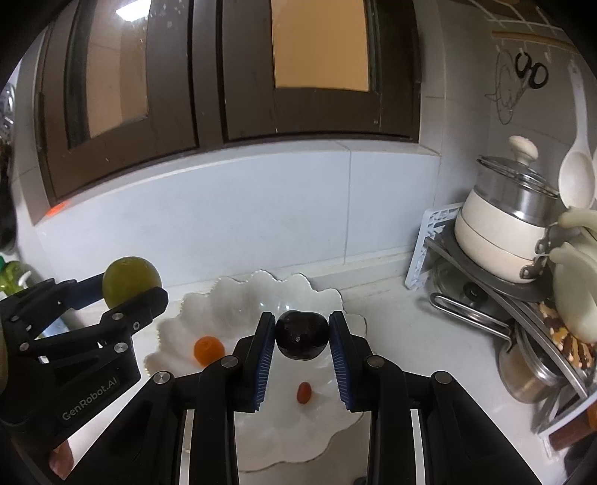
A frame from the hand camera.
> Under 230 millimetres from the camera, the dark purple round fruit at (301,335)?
Yes.
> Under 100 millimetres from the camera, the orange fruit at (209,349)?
No.
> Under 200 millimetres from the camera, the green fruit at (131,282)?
Yes.
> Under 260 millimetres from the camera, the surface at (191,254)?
No.
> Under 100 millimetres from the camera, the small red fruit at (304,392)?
No.
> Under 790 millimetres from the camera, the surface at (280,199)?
Yes.
